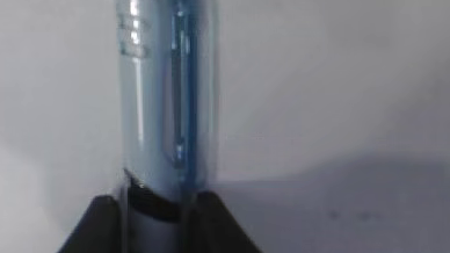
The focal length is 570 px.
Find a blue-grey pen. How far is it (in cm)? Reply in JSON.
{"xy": [157, 6], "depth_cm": 10.6}
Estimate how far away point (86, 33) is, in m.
0.12
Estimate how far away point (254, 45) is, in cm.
11.3
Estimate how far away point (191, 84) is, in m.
0.11
